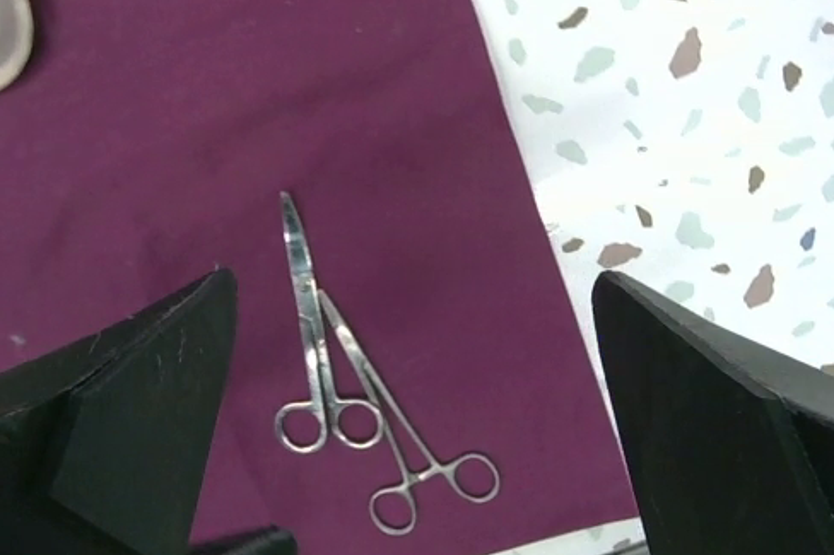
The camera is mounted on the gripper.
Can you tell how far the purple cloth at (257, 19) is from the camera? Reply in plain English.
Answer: Approximately 30.0cm.
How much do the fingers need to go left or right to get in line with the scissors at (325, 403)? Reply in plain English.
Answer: Maybe 4.7cm left.
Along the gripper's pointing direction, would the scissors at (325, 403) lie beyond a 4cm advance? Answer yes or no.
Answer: yes
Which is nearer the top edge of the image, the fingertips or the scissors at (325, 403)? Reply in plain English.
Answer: The fingertips are nearer the top of the image than the scissors at (325, 403).
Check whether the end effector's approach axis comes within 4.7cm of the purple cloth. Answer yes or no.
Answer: no
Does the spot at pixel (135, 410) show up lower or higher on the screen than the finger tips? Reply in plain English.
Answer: The spot at pixel (135, 410) is lower in the shot.
